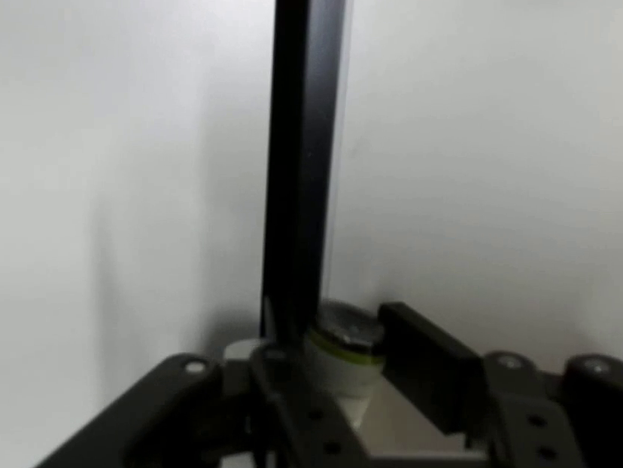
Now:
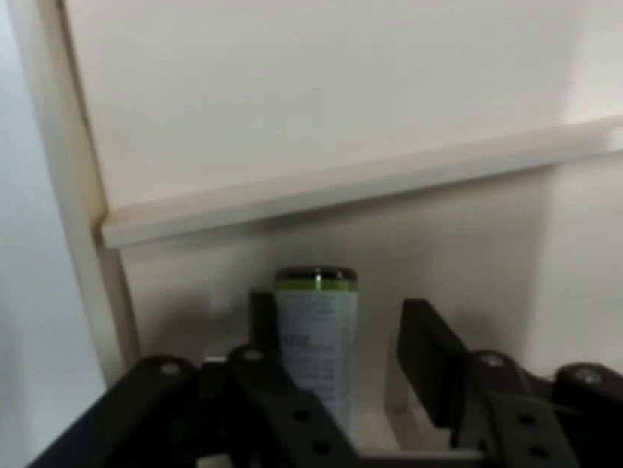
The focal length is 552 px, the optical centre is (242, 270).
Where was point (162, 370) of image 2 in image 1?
on the gripper
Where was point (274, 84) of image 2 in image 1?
out of view
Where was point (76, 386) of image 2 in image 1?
out of view
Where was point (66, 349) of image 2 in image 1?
out of view
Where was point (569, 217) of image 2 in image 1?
out of view
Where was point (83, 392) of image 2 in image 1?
out of view
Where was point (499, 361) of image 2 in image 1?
on the gripper
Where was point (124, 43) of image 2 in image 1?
out of view
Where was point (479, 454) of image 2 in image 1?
on the gripper
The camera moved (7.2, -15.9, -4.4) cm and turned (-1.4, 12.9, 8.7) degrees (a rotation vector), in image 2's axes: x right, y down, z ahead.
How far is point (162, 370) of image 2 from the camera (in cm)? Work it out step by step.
Match in image 1: it moves with the camera, so can't triangulate
Depth: about 11.7 cm
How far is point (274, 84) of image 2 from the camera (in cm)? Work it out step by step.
Match in image 1: out of view, so can't triangulate
Depth: about 15.2 cm
